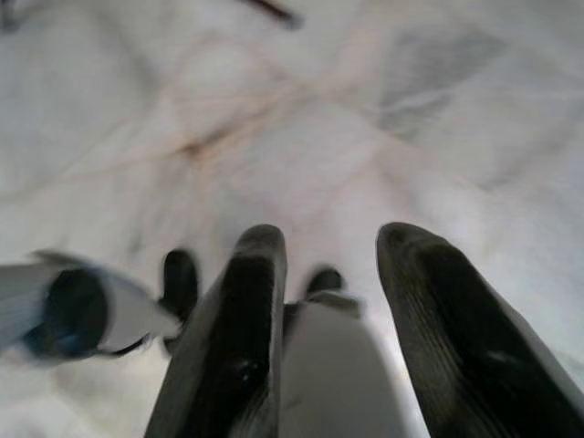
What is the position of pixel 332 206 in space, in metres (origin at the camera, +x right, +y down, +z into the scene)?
(0.072, -0.014, 0.660)

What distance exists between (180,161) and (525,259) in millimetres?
640

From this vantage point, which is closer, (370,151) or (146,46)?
(370,151)

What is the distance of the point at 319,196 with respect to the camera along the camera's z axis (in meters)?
0.665

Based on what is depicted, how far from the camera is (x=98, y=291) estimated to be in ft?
1.144

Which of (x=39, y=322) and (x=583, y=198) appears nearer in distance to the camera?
(x=39, y=322)

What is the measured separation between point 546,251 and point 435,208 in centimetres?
18.9

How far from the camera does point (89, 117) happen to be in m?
0.802

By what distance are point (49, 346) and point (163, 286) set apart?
10.50 inches

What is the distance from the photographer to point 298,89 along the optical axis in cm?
70.0

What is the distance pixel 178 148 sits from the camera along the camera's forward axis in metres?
0.725

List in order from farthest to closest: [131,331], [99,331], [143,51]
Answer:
[143,51], [131,331], [99,331]

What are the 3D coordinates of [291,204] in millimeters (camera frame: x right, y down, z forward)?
(-2, -17, 669)

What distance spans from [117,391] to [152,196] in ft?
1.198

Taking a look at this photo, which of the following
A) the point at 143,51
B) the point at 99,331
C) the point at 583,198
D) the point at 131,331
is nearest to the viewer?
the point at 99,331

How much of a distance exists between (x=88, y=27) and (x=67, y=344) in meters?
0.786

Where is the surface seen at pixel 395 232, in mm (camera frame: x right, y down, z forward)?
(25, 4, 90)

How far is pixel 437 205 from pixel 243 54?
47.8 cm

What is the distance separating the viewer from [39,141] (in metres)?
0.815

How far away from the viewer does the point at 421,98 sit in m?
0.675

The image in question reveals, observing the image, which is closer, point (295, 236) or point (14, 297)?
point (14, 297)

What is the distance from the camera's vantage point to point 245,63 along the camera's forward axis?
2.414ft

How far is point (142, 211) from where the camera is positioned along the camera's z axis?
72.0cm
